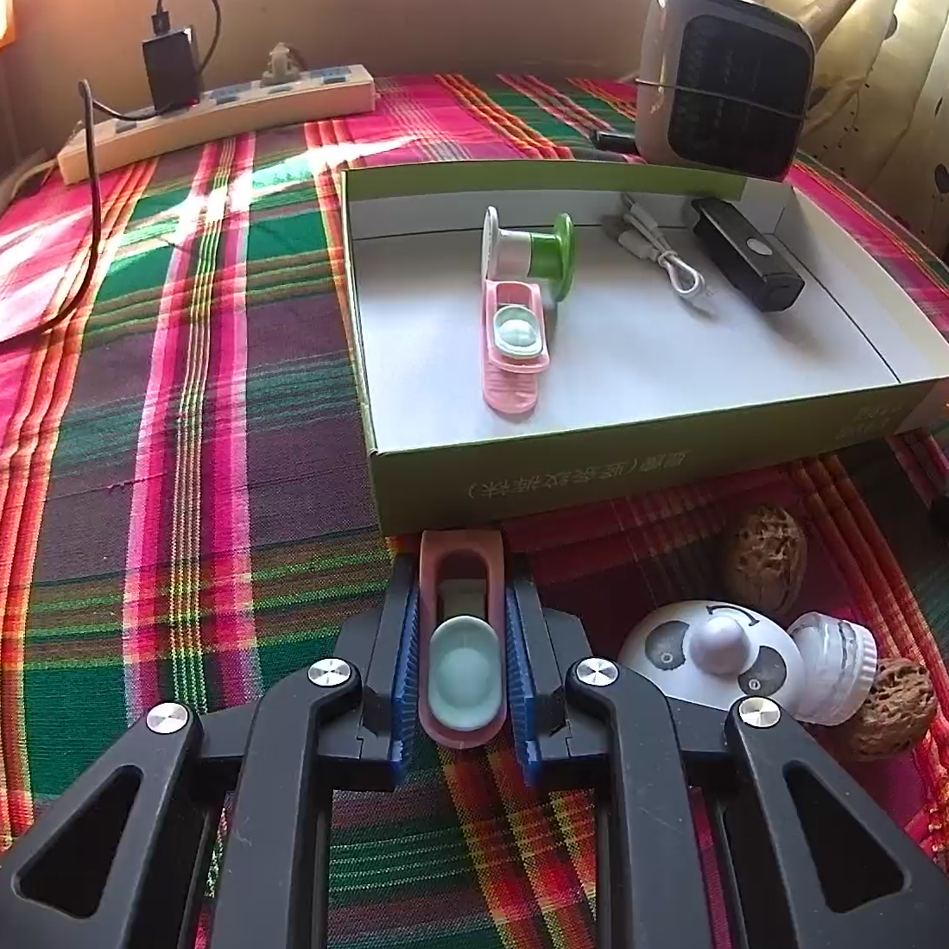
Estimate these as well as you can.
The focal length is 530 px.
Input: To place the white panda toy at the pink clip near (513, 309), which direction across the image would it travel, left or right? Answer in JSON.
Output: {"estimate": "left"}
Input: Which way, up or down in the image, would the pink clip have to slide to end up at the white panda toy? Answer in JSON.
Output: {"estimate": "down"}
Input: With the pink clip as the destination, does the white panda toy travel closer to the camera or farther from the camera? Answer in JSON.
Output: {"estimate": "farther"}
